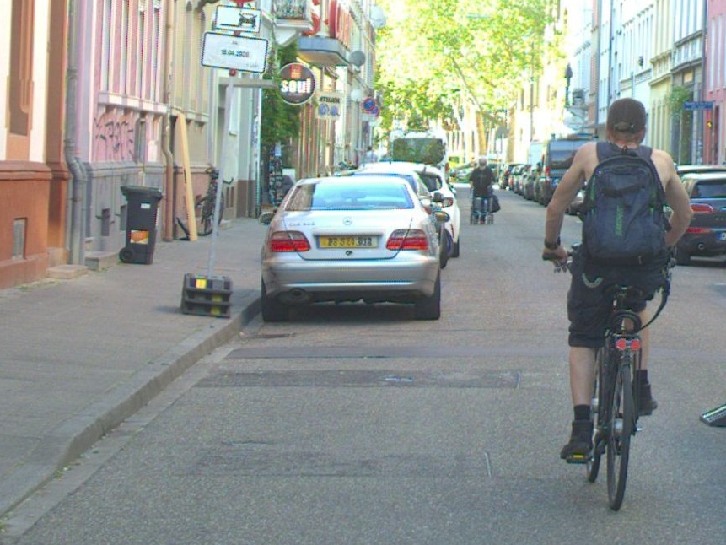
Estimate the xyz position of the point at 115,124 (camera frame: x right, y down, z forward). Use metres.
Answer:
(-2.90, -1.72, 34.02)

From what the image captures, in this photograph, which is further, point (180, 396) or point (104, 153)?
point (104, 153)

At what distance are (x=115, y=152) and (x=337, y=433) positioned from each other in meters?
18.4

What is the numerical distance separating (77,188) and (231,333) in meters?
8.42

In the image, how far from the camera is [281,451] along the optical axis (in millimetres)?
14833

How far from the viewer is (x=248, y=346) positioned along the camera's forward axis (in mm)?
24091

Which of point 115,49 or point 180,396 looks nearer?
point 180,396

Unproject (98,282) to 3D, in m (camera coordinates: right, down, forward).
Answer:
(-2.66, 0.09, 29.22)

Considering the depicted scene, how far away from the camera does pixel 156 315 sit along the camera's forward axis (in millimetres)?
24550

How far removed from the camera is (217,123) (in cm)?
4791

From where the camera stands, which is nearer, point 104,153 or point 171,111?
point 104,153

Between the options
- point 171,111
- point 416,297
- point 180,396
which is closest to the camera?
point 180,396

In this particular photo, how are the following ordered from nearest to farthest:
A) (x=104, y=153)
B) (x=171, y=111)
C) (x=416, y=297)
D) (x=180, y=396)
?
1. (x=180, y=396)
2. (x=416, y=297)
3. (x=104, y=153)
4. (x=171, y=111)

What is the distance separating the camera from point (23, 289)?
26.6 meters

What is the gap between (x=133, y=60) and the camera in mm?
35877

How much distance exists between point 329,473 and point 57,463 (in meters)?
1.37

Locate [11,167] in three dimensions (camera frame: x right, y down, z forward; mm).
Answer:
(-3170, -944, 26223)

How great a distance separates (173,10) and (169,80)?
3.18 ft

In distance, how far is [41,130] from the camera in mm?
28690

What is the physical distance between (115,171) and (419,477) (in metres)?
20.7

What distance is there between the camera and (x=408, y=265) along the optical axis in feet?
88.2

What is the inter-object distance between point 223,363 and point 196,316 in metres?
3.43

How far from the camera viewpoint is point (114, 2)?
33.9 metres
